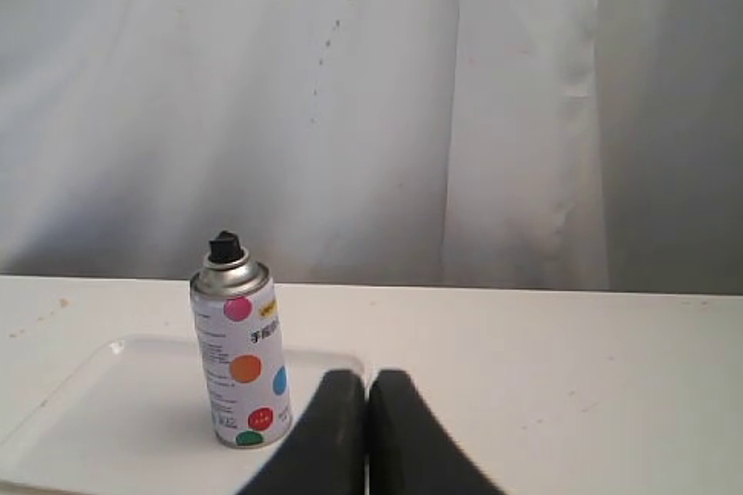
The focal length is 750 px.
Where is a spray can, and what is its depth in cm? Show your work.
Position in the image: (232, 290)
Edge pixels: (223, 231), (254, 447)
Size in the image = sqrt((254 - 223)^2 + (447 - 231)^2) = 218 px
True size ≈ 16.4 cm
Depth = focal length * true size / size in the image = 750 * 16.4 / 218 = 56.4 cm
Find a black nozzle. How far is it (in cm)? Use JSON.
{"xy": [225, 247], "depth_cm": 52.3}
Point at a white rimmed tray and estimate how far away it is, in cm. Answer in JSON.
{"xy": [123, 434], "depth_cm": 59.4}
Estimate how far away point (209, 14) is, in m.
0.826
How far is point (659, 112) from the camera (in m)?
0.805
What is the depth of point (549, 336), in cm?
67.2
